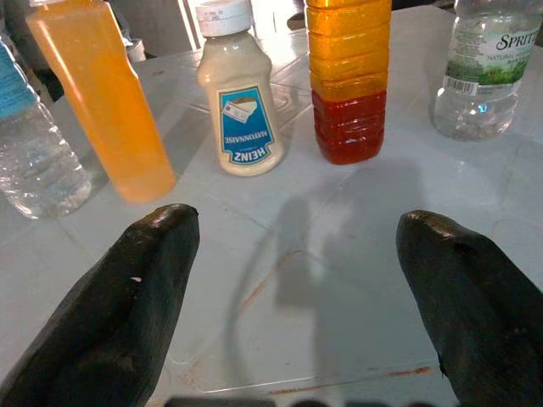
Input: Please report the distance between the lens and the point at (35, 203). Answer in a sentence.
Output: The point at (35, 203) is at a depth of 29.7 cm.
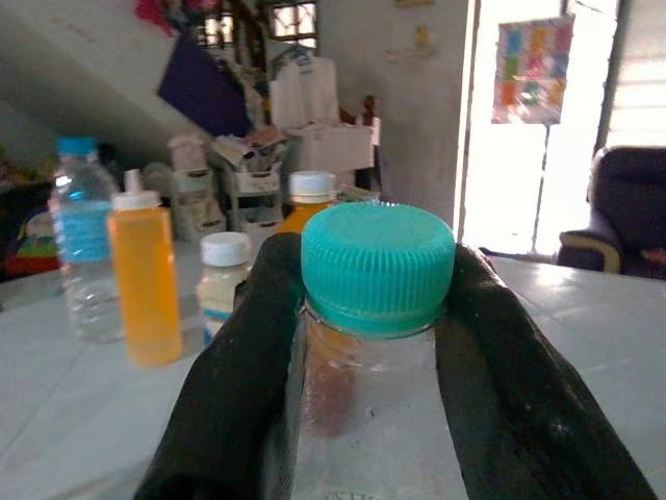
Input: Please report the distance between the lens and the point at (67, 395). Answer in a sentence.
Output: The point at (67, 395) is at a depth of 36.5 cm.
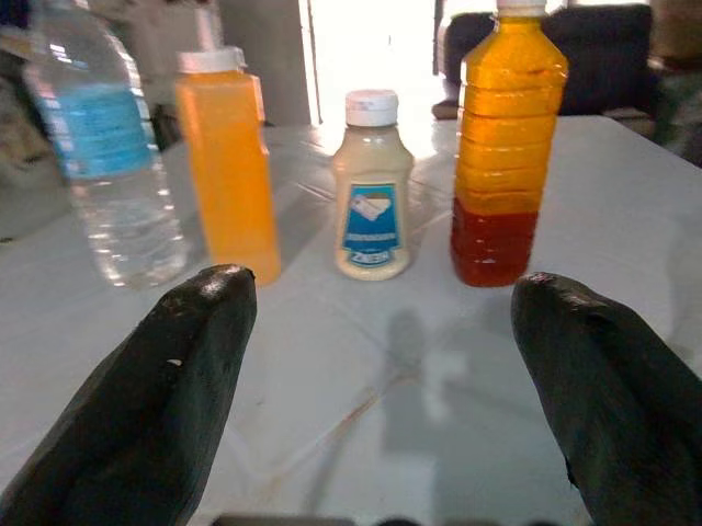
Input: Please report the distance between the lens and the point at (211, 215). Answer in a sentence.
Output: The point at (211, 215) is at a depth of 31.8 cm.
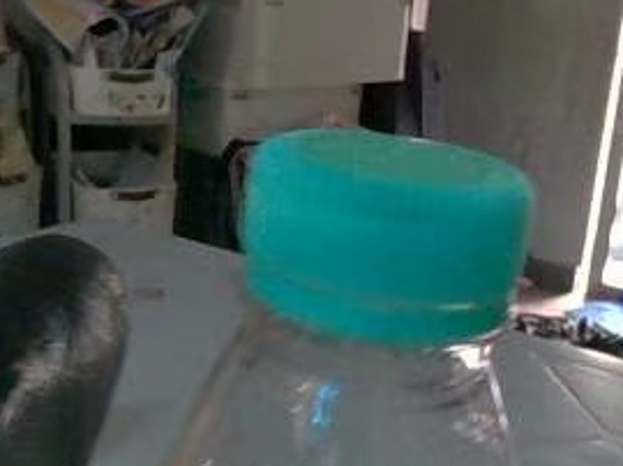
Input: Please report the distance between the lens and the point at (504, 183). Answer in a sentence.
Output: The point at (504, 183) is at a depth of 8.5 cm.
